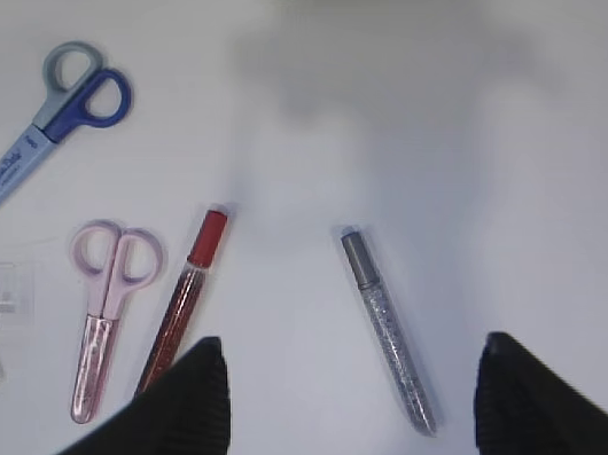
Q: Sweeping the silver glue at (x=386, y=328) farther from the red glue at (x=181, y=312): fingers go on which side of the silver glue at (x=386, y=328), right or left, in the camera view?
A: left
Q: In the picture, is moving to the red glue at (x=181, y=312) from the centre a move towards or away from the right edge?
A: away from
